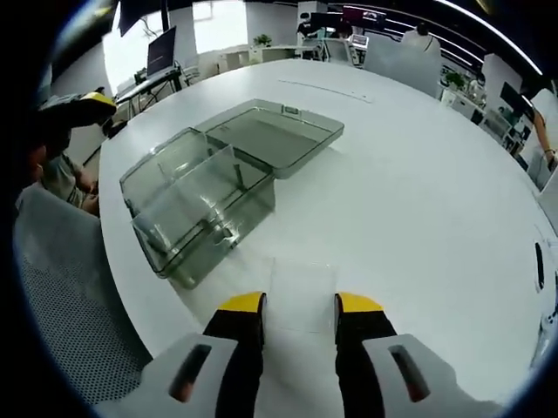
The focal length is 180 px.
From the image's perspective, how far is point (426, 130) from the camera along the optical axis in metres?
0.31

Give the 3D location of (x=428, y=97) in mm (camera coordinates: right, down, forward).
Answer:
(639, -545, 566)

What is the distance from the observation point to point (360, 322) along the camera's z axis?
71 mm

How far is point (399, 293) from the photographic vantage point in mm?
124

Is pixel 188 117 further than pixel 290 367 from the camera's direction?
Yes

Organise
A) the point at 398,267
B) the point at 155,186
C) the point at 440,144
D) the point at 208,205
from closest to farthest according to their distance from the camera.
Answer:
the point at 398,267 < the point at 208,205 < the point at 155,186 < the point at 440,144

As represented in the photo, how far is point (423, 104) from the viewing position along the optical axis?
0.45 meters

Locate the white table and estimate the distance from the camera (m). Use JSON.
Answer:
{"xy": [418, 200], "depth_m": 0.182}

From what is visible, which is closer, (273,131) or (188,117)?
(273,131)

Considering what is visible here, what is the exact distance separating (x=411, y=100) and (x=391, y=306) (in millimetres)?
671

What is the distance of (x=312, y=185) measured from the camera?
19.5cm

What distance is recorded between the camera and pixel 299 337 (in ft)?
0.36

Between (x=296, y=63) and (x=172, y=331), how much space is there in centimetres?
115.3

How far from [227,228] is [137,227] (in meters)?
0.08

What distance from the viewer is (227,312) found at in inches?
3.12

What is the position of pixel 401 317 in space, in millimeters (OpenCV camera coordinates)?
(86, 84, 111)

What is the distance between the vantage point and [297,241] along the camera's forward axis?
0.511 ft

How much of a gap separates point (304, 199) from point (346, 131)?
0.16 m
